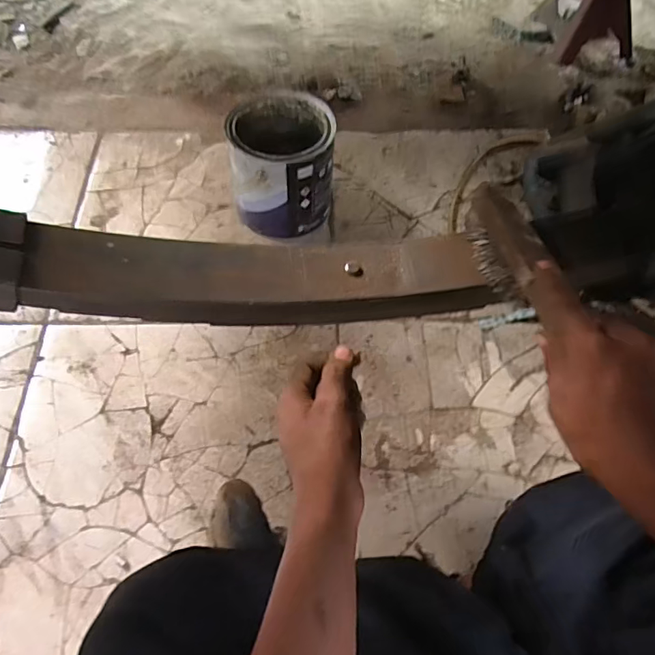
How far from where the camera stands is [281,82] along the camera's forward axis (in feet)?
2.991

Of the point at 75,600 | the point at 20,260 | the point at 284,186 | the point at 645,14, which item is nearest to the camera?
the point at 20,260

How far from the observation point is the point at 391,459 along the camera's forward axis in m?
0.596

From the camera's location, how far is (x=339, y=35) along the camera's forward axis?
97.7 cm

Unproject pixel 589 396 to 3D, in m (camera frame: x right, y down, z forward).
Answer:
(0.165, 0.043, 0.313)

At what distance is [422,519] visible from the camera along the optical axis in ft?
1.842

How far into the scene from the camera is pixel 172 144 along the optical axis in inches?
32.64

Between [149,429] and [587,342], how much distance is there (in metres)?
0.488

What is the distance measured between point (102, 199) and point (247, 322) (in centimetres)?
48.1

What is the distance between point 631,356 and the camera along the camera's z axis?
307 millimetres

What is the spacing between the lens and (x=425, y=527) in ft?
1.827

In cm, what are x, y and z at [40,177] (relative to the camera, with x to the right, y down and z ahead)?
(-44.0, -23.0, 76.5)

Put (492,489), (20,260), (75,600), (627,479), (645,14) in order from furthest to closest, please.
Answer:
(645,14) → (492,489) → (75,600) → (20,260) → (627,479)

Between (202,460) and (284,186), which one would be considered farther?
(284,186)

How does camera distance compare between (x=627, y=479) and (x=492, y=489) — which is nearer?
(x=627, y=479)

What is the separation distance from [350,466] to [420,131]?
0.696 meters

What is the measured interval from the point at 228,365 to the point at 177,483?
0.157m

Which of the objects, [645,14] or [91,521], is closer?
[91,521]

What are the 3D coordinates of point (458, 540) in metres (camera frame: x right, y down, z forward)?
(0.145, 0.235, 0.551)

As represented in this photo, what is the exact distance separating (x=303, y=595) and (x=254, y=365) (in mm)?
373

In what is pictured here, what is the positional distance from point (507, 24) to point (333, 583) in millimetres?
1101

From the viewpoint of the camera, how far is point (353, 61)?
941 millimetres

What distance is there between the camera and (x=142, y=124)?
0.851 m
